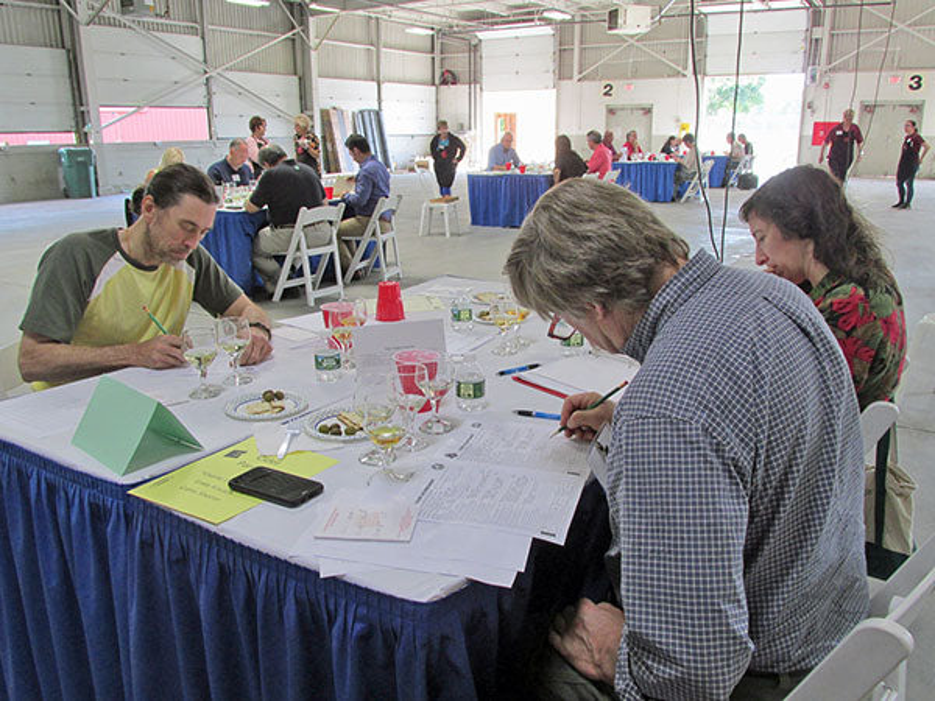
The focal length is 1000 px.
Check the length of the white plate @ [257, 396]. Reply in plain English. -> Best guess, 0.13 m.
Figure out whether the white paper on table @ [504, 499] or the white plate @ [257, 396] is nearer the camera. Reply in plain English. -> It's the white paper on table.
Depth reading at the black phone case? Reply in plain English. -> About 1.32 m.
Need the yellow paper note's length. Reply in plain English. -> It's 0.27 m long.
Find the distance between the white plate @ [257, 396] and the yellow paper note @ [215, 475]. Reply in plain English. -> Best guess: 0.29 m.
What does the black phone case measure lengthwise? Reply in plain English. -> About 0.12 m, I think.
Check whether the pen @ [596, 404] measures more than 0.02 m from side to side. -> No
